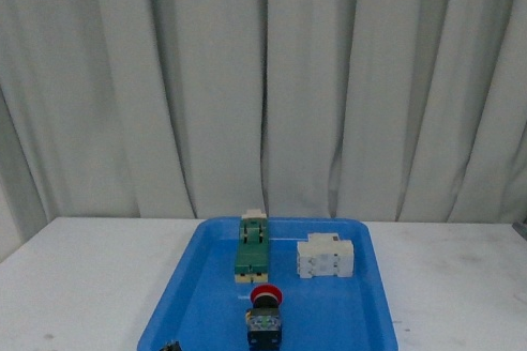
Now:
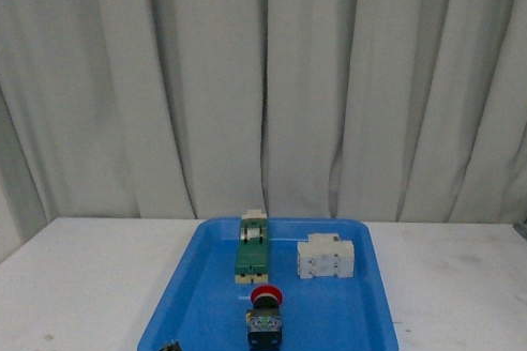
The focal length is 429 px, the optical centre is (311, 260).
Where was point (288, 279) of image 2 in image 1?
[288, 279]
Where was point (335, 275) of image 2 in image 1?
[335, 275]
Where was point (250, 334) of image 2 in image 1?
[249, 333]
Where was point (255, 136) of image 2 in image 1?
[255, 136]
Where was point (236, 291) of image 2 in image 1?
[235, 291]
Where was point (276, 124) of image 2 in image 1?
[276, 124]
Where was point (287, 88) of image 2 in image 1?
[287, 88]
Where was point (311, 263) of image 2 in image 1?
[310, 263]
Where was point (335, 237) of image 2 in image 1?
[335, 236]
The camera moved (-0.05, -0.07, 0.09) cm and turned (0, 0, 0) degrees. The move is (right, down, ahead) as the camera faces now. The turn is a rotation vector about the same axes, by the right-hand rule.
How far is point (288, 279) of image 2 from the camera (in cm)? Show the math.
Same point in image 1: (288, 279)
Lens distortion: small
Without the rotation = (288, 279) rotated by (0, 0, 0) degrees = (288, 279)
Parallax in x = 288 − 288 = 0 px, too small to triangulate
Depth by eye ≈ 59.0 cm
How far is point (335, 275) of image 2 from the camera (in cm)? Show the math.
Same point in image 1: (335, 275)
Lens distortion: small
Without the rotation = (335, 275) rotated by (0, 0, 0) degrees = (335, 275)
Parallax in x = 335 − 335 = 0 px, too small to triangulate
Depth by eye ≈ 59.4 cm
